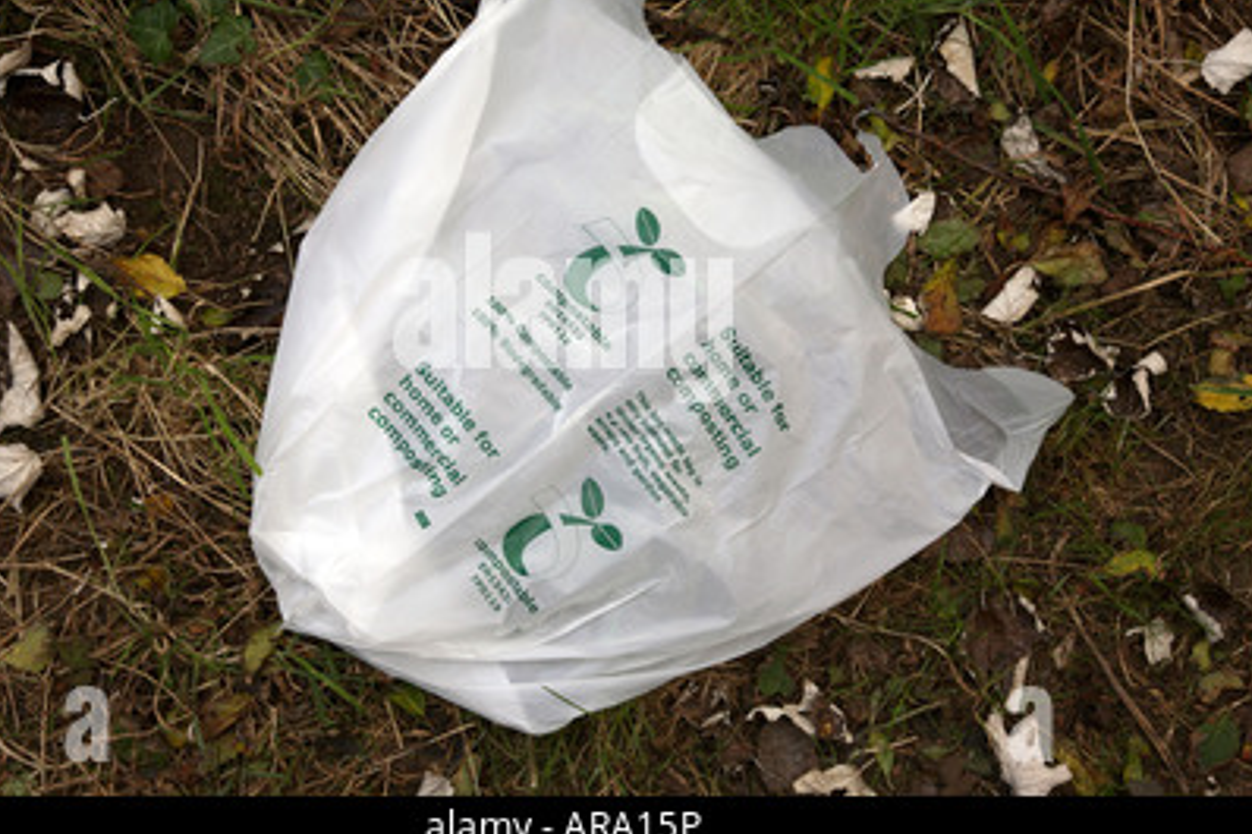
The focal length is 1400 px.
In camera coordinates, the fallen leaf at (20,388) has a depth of eighty centimetres.
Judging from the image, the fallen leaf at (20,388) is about five centimetres long.
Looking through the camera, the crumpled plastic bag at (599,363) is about sixty-eight centimetres away.
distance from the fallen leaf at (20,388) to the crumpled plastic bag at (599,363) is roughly thirty-five centimetres
